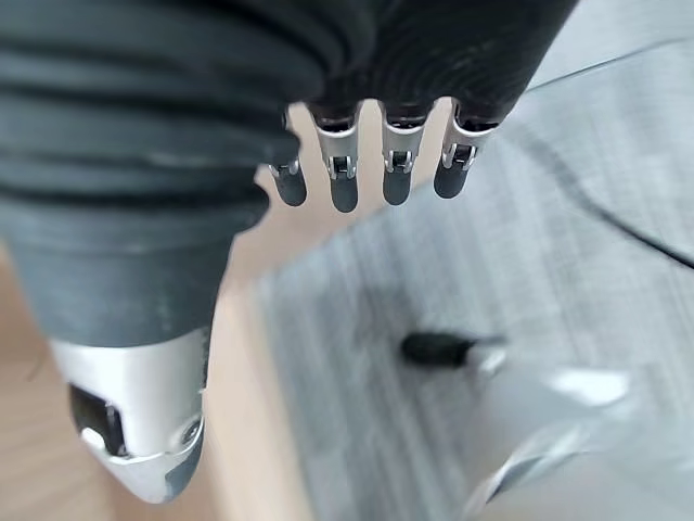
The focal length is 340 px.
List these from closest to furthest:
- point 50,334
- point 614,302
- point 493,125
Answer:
point 50,334 → point 493,125 → point 614,302

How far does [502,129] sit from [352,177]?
57.8 centimetres

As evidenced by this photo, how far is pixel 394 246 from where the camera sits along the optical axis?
0.64 meters

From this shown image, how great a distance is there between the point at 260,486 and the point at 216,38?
2.130 ft

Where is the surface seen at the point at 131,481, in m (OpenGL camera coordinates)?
(-0.046, -0.047, -0.078)

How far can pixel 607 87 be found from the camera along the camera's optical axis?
0.58m

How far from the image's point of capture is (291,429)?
2.130ft

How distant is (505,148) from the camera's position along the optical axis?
60.6 cm

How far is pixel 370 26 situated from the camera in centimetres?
5.7

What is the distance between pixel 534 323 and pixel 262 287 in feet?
1.63

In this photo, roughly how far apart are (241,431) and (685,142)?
882 mm

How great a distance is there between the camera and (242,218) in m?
0.06

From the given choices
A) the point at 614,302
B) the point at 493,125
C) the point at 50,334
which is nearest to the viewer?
the point at 50,334

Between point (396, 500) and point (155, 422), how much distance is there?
2.174 feet

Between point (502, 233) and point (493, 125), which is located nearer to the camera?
point (493, 125)

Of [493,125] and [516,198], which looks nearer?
[493,125]

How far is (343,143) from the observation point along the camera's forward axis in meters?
0.12

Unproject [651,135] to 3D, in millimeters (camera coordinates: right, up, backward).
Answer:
(538, 238, -563)

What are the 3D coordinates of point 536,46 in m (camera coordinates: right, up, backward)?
(0.040, 0.044, -0.065)

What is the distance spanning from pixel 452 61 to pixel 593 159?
682mm

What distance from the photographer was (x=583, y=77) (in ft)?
1.91

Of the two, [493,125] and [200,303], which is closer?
[200,303]

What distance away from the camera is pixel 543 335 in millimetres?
576
